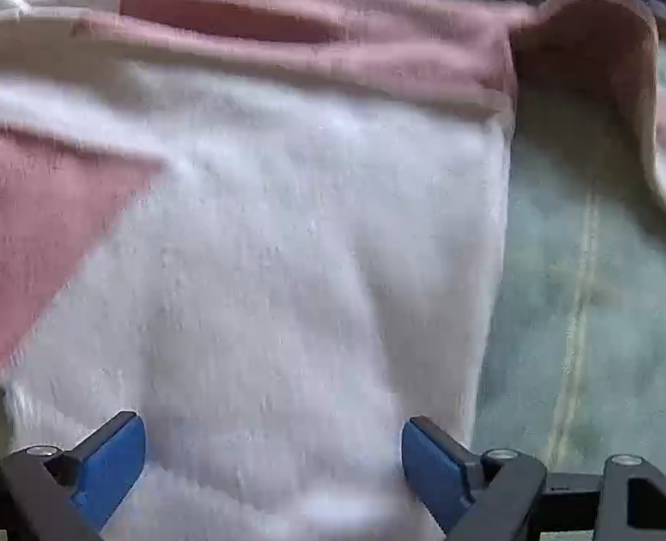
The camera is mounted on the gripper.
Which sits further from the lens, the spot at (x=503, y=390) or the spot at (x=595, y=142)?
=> The spot at (x=595, y=142).
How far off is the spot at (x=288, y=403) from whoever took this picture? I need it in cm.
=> Approx. 16 cm.
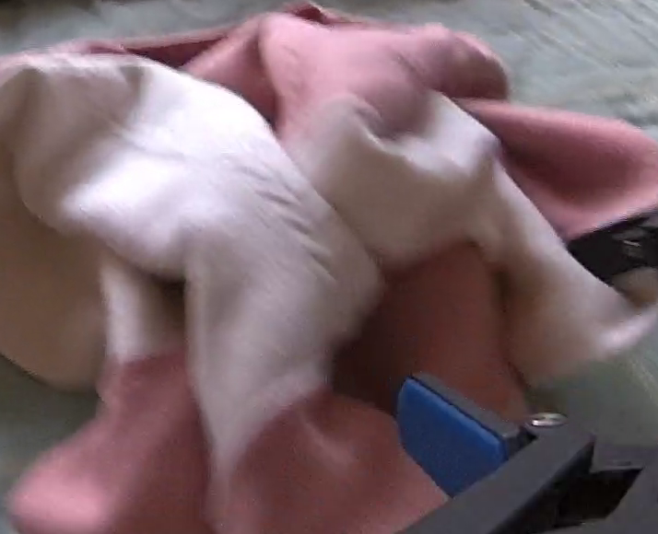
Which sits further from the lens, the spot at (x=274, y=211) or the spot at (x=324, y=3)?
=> The spot at (x=324, y=3).
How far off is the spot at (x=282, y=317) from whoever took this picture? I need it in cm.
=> Approx. 18 cm.
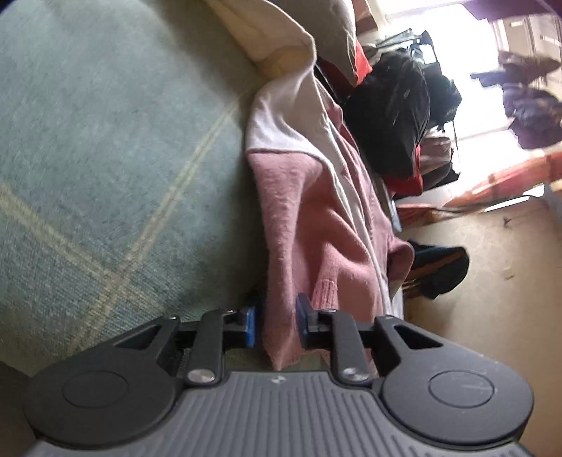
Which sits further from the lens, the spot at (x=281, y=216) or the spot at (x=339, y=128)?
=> The spot at (x=339, y=128).
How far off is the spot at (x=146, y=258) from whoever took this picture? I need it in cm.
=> Approx. 10 cm.
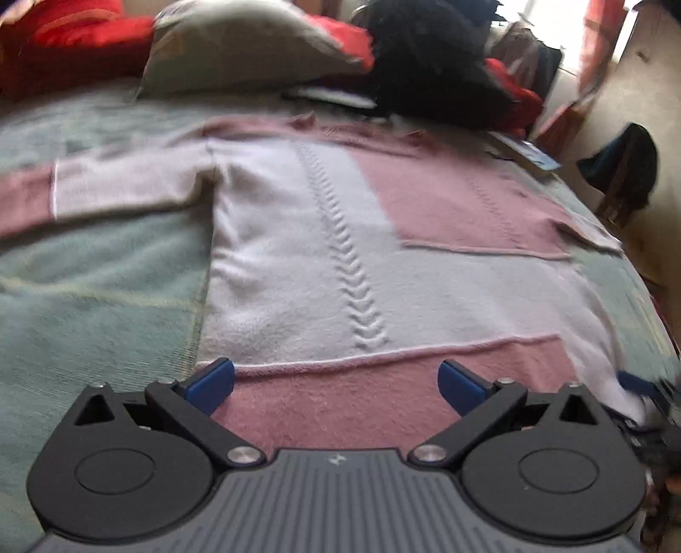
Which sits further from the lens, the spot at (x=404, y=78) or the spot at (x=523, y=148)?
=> The spot at (x=523, y=148).
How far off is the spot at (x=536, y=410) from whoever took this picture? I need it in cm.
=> Approx. 8 cm.
